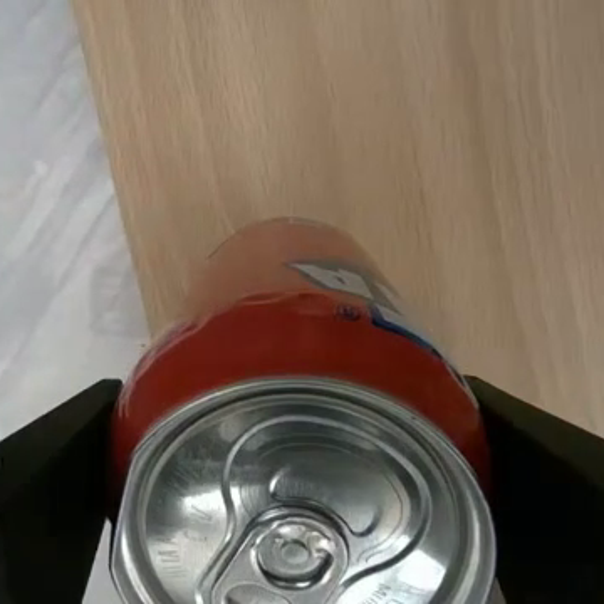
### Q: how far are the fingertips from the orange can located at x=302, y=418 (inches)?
1.3 inches.

